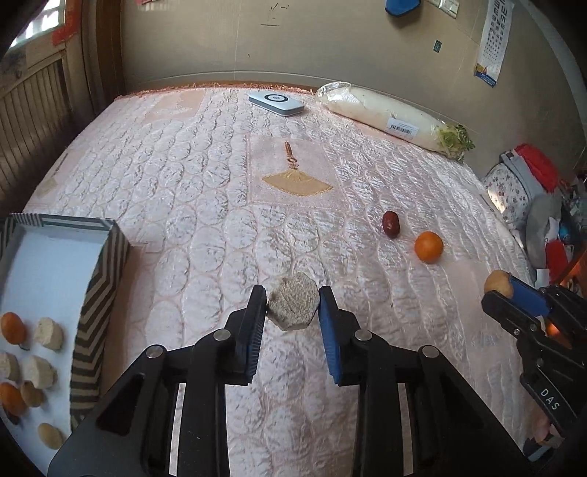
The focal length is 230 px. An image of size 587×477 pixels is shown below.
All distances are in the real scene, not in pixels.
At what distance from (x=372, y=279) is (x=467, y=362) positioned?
138 mm

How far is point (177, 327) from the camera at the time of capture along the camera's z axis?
13.8cm

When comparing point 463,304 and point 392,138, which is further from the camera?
point 392,138

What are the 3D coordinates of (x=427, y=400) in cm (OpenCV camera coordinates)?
(4.2, 4.8, 4.6)

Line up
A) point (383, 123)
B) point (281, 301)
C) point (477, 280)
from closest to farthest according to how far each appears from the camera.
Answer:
point (281, 301) < point (477, 280) < point (383, 123)

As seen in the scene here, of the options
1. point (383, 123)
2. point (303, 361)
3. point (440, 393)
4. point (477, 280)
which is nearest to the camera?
point (440, 393)

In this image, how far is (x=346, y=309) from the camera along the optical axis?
165mm

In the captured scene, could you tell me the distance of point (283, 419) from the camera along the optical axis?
11.4 cm

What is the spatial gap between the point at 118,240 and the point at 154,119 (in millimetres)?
274

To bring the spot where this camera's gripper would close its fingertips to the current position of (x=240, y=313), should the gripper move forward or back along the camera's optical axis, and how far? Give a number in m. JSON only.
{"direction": "back", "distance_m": 0.036}

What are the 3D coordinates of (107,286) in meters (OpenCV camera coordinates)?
(-0.136, 0.034, 0.125)

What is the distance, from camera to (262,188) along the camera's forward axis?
23.0 centimetres

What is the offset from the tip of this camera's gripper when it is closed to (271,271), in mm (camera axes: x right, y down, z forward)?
(-15, -10, 47)

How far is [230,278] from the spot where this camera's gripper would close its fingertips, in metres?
0.059

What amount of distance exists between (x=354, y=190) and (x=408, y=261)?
10.2 cm

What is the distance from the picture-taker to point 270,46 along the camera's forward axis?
0.474 m

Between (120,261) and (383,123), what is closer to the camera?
(120,261)

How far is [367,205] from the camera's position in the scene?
0.240 metres

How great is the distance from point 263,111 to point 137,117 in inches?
9.38

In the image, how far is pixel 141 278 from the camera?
15.1 centimetres

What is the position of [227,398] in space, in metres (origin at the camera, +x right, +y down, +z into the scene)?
(-0.041, 0.103, 0.116)

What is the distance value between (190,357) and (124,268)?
0.138m

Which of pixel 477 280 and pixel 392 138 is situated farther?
pixel 392 138

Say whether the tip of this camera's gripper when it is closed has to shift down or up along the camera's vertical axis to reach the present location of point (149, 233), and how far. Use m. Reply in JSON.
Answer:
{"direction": "up", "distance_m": 0.041}

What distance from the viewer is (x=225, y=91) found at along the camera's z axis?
1.251ft

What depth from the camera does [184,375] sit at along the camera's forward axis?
6.4 centimetres

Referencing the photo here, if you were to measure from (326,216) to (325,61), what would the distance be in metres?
0.612
